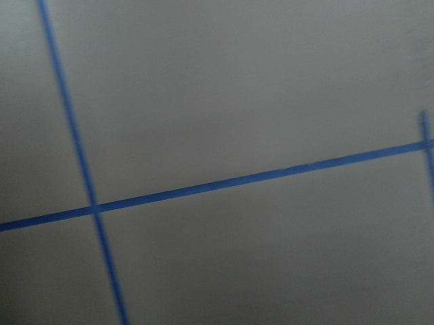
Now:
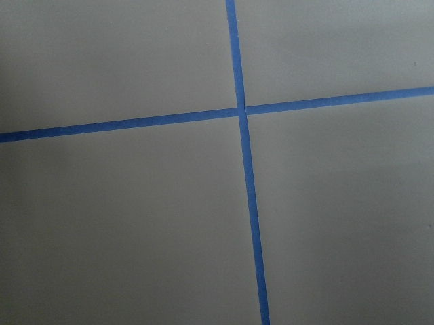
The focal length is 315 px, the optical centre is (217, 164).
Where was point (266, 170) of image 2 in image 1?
[124, 260]
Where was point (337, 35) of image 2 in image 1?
[172, 130]
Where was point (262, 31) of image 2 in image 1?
[101, 135]
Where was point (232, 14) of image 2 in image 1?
[72, 123]
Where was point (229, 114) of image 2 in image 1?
[84, 213]
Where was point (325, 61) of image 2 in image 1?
[164, 156]
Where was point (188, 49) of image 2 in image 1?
[39, 159]
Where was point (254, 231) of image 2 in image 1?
[121, 315]
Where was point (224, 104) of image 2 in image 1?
[78, 204]
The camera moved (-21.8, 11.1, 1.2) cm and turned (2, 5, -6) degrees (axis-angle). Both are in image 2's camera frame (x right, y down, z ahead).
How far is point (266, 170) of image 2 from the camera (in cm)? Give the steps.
In image 1: (124, 260)
Lens distortion: small
Corrected for the turn = (124, 260) rotated by (-2, -5, 6) degrees = (81, 263)
Disparity in x = 81 - 266 = -185 px
Pixels from centre = 81 - 217 = -136 px
Depth = (focal length * move right - pixels from centre * move ahead) / disparity = (315 * (-21.8) - (-136) * 1.2) / (-185) = (-6867 - (-163.2)) / (-185) = -6703.8 / (-185) = 36.2 cm
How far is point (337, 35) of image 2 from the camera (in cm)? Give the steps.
In image 1: (172, 130)
Lens distortion: small
Corrected for the turn = (172, 130) rotated by (-2, -5, 6) degrees = (147, 135)
Disparity in x = 147 - 337 = -190 px
Pixels from centre = 147 - 217 = -70 px
Depth = (focal length * move right - pixels from centre * move ahead) / disparity = (315 * (-21.8) - (-70) * 1.2) / (-190) = (-6867 - (-84)) / (-190) = -6783 / (-190) = 35.7 cm
